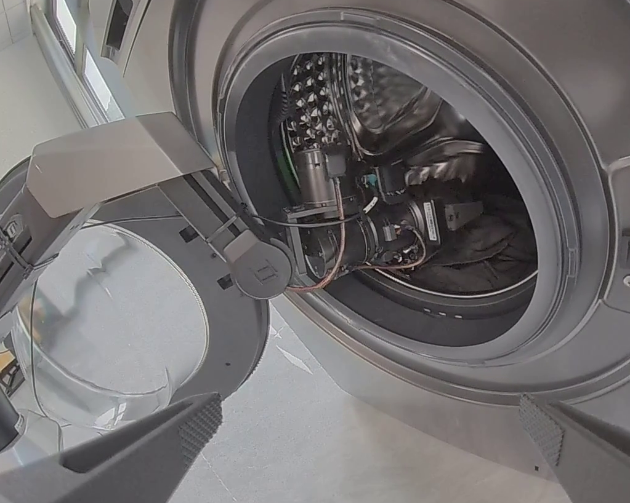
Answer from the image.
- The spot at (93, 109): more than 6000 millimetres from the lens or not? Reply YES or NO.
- NO
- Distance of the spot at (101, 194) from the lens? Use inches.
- Maybe 9.2 inches.
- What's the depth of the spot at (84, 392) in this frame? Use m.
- Estimated at 0.430 metres.
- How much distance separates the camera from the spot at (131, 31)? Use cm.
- Somewhere near 27.2 centimetres.
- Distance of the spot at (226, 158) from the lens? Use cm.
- Somewhere near 31.9 centimetres.
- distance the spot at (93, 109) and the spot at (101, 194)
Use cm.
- I get 375.2 centimetres.
